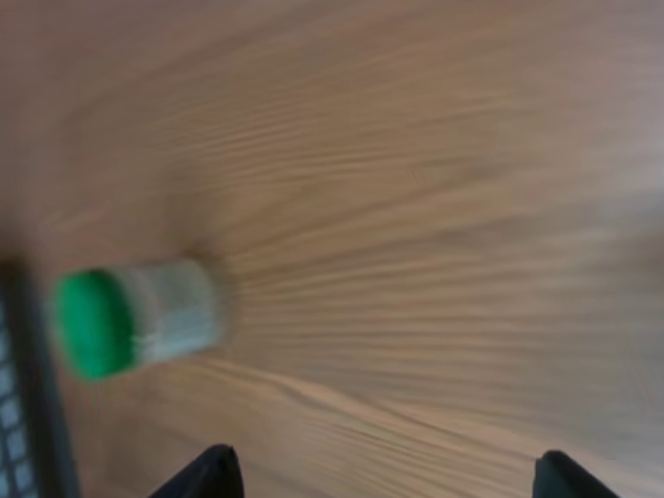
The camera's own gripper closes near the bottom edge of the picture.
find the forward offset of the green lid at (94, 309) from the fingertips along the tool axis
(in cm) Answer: 19.5
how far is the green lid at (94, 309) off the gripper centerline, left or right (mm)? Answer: left: 176
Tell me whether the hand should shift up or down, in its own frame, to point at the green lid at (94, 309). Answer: down
